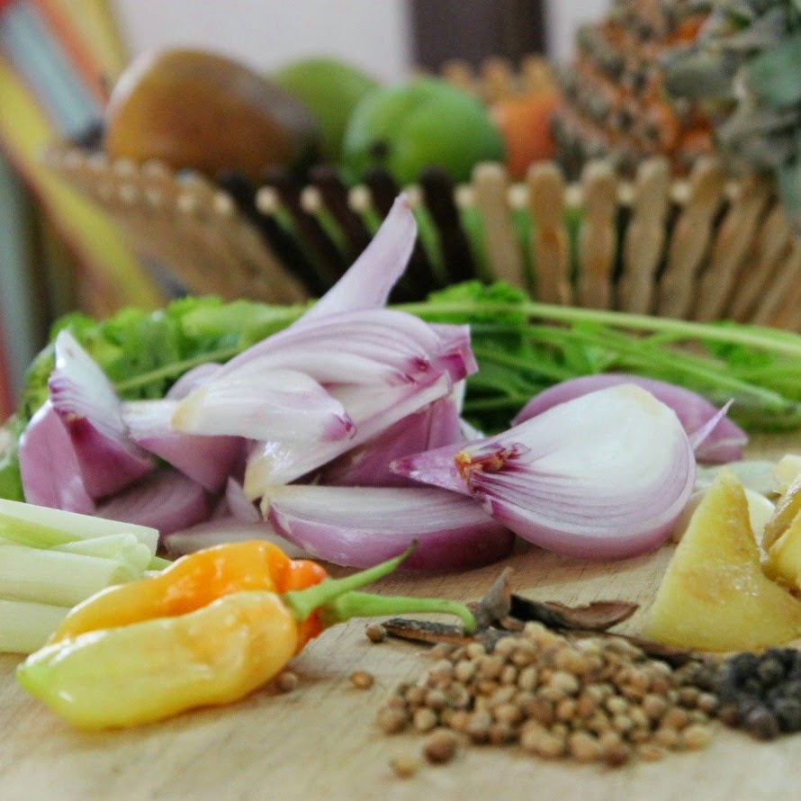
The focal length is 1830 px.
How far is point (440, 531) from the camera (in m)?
0.345
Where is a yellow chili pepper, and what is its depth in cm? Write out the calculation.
Pixel: (197, 633)
Edges: (21, 683), (460, 604)
Size in the image = sqrt((460 - 21)^2 + (683 - 604)^2) = 446 px
Physical size ≈ 7.4 cm
Distance = focal length * physical size / size in the image = 1830 * 7.4 / 446 = 30.4 cm
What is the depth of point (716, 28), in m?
0.470
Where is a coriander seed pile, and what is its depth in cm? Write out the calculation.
Pixel: (556, 698)
Edges: (397, 690), (715, 706)
Size in the image = sqrt((715 - 397)^2 + (706 - 690)^2) = 318 px
Physical size ≈ 5.2 cm
Distance = focal length * physical size / size in the image = 1830 * 5.2 / 318 = 29.9 cm
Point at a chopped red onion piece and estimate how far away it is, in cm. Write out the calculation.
Pixel: (387, 525)
Edges: (266, 512), (513, 539)
Size in the image = sqrt((513 - 266)^2 + (539 - 512)^2) = 248 px
Physical size ≈ 4.7 cm
Distance = focal length * physical size / size in the image = 1830 * 4.7 / 248 = 34.7 cm
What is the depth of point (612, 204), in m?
0.470
